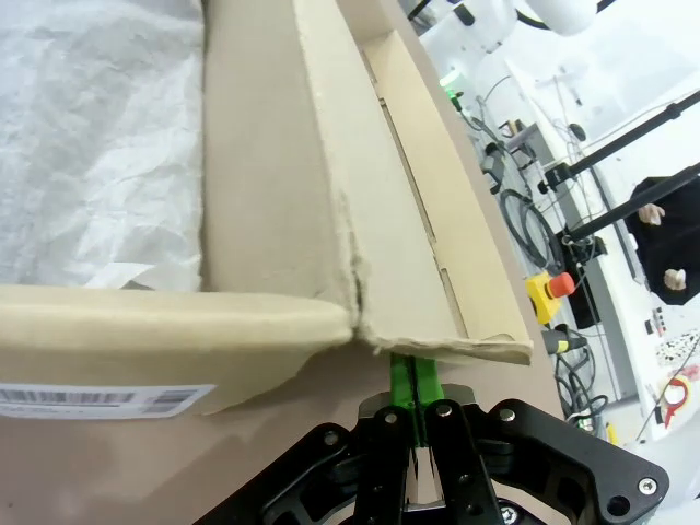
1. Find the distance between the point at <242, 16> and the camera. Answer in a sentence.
Relative to the camera, the point at <242, 16> sits at a depth of 13.8 centimeters.
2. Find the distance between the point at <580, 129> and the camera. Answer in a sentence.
Relative to the camera, the point at <580, 129> sits at a depth of 93.5 centimeters.
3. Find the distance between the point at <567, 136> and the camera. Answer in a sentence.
Relative to the camera, the point at <567, 136> sits at a depth of 97.9 centimeters.
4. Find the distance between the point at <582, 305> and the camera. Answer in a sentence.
Relative to the camera, the point at <582, 305> sits at a depth of 83.3 centimeters.
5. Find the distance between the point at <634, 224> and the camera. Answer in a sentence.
Relative to the camera, the point at <634, 224> sits at a depth of 124.5 centimeters.
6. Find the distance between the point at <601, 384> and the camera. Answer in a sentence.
Relative to the camera, the point at <601, 384> sits at a depth of 78.3 centimeters.
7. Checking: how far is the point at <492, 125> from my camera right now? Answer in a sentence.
Relative to the camera, the point at <492, 125> sits at a depth of 94.9 centimeters.
